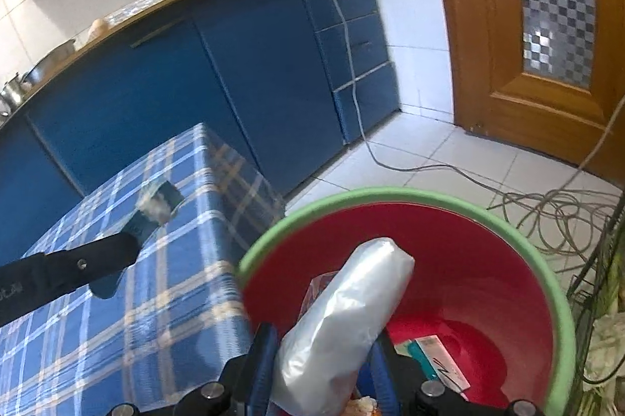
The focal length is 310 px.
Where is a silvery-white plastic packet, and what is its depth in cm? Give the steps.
Position in the image: (321, 356)
Opposite edges: (308, 309), (372, 343)
Size in the image = √((372 − 308)² + (343 − 309)²) = 72 px
Physical size ≈ 2.5 cm
Depth = focal length × physical size / size in the image = 310 × 2.5 / 72 = 10.8 cm
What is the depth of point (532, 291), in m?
0.176
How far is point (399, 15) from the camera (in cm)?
94.1
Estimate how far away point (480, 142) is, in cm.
107.1
